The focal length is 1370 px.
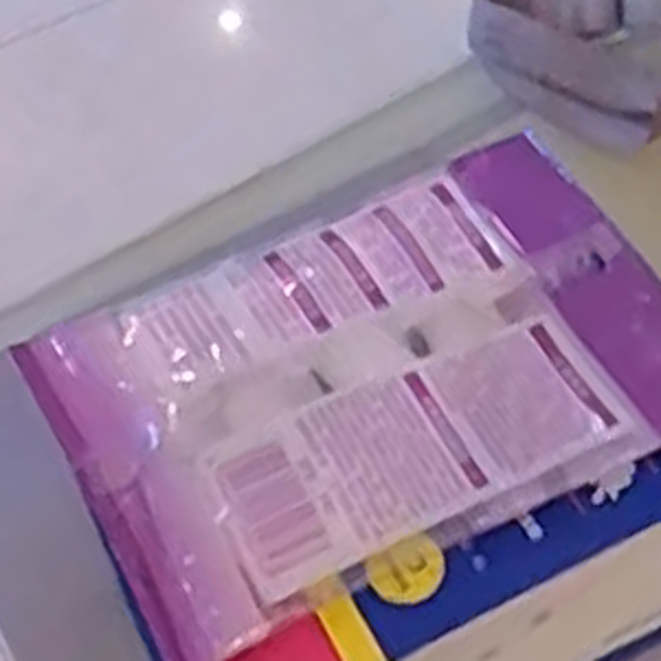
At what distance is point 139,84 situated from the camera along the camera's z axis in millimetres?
1266

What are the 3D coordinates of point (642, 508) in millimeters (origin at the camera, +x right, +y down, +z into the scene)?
(73, 41, 324)

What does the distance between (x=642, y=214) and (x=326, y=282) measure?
0.169m

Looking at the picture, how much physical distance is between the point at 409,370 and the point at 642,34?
242mm

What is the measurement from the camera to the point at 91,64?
1.232 metres

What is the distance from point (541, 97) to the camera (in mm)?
516

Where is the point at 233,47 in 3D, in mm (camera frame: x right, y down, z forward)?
(-92, -268, 1287)

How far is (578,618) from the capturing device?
1.158 feet

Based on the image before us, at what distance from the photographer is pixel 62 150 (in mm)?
1263

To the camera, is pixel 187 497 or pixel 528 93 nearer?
pixel 187 497

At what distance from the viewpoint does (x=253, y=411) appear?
326 millimetres

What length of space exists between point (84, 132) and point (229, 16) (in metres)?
0.173

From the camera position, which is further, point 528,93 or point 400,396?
point 528,93

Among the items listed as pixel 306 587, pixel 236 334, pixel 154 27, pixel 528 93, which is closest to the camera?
pixel 306 587

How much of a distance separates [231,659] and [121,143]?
1.030 meters

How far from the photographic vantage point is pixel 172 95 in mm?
1286

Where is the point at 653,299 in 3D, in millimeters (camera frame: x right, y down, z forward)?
(84, -8, 357)

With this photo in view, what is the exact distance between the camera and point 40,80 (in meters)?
1.214

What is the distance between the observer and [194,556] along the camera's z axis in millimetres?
310

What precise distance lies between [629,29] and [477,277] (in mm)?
207

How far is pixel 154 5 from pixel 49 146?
0.162 m

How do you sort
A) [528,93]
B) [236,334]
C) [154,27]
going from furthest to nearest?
[154,27] > [528,93] > [236,334]

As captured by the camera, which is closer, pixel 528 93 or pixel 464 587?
pixel 464 587
